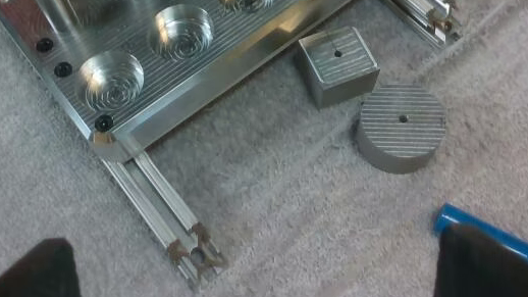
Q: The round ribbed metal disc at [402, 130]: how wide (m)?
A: around 0.050 meters
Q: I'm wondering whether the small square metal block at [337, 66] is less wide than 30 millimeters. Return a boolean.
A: false
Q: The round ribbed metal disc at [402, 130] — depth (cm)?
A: around 36.8 centimeters
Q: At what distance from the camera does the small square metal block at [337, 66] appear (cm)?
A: around 39.0 centimeters
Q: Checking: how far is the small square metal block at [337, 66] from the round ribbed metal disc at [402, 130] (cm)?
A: around 5.6 centimeters
